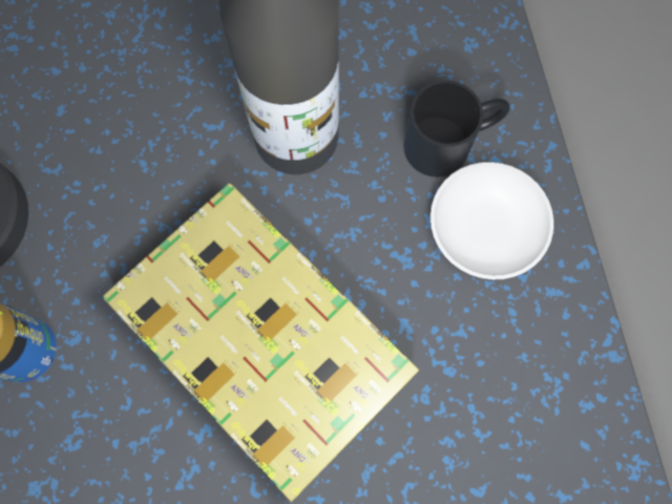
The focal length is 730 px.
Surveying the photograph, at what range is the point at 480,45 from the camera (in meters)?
0.784

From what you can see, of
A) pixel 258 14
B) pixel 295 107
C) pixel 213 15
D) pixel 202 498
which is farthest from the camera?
pixel 213 15

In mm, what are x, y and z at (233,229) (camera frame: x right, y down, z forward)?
(-93, -21, 661)

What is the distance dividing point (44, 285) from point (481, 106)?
457 mm

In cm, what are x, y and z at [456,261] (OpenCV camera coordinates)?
(11.6, 1.0, 69.8)

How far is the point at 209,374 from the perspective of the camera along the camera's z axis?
0.627 metres

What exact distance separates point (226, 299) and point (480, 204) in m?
0.274

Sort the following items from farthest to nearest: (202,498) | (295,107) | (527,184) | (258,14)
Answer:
(527,184) → (202,498) → (295,107) → (258,14)

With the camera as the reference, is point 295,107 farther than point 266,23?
Yes

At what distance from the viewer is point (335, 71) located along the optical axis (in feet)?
1.973

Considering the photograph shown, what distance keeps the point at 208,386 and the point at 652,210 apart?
47.73 inches

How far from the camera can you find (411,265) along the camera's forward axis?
0.719m

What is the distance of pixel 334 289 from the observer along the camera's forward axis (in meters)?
0.646

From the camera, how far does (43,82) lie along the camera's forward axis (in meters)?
0.774

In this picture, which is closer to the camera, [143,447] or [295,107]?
[295,107]

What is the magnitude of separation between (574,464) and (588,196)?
38.50 inches

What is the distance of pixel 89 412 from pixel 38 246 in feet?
0.575

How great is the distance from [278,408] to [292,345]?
5.5 cm

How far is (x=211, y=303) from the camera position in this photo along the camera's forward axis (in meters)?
0.643

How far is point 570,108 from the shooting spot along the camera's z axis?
159.4 centimetres

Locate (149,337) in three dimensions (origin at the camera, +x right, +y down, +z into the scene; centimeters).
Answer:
(-16.3, 7.5, 63.5)

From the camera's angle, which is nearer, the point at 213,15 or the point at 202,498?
the point at 202,498

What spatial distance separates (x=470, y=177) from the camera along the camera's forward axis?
2.378 feet
